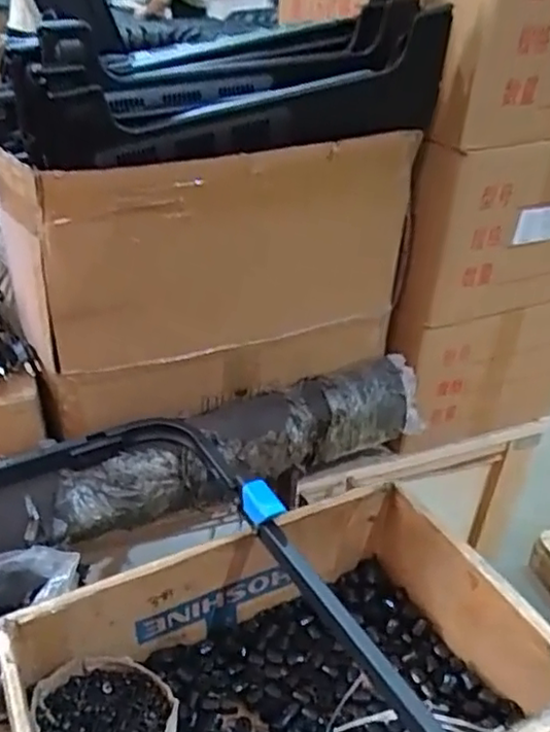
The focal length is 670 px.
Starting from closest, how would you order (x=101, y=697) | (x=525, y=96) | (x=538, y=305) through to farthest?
(x=101, y=697) → (x=525, y=96) → (x=538, y=305)

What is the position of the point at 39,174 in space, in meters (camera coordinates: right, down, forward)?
(-0.267, -0.215, 0.772)

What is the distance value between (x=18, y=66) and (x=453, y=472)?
1.015m

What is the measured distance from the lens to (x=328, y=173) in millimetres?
920

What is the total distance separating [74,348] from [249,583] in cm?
38.0

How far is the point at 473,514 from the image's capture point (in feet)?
4.450

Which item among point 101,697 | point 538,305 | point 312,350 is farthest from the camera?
point 538,305

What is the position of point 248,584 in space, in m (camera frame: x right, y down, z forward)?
(-0.033, 0.279, 0.836)

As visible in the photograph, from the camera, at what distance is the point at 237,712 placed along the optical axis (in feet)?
2.480

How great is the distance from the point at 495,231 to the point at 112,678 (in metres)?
0.793

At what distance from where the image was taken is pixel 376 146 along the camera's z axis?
90.1 cm

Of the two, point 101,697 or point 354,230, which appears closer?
point 101,697

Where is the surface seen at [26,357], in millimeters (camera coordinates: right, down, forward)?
(-347, -12, 919)

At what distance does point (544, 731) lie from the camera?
0.590 m

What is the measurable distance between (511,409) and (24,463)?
86.0cm

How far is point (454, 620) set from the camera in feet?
2.646

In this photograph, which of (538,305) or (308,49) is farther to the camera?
(538,305)

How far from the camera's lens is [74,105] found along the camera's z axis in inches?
28.22

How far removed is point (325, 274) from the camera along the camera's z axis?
103.1 centimetres

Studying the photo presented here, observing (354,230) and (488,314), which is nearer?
(354,230)

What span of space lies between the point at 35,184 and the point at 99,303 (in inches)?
6.21

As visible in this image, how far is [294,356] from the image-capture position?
1030mm

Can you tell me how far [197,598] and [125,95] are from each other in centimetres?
59.7
